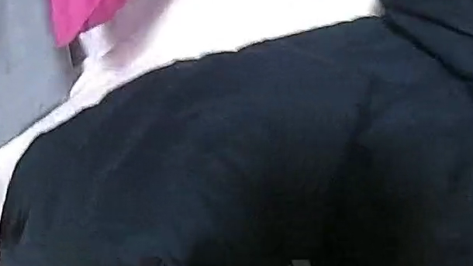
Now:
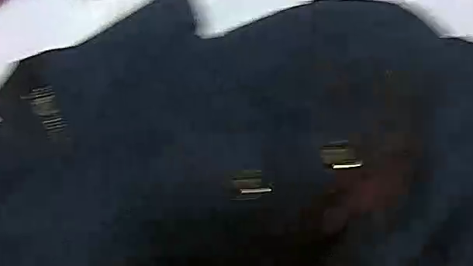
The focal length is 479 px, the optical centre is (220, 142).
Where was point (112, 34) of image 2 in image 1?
out of view
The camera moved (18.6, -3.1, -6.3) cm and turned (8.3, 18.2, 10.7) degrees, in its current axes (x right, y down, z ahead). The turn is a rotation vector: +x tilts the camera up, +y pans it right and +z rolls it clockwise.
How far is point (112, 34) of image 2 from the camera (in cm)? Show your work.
In image 1: out of view, so can't triangulate
Depth ≈ 33.6 cm
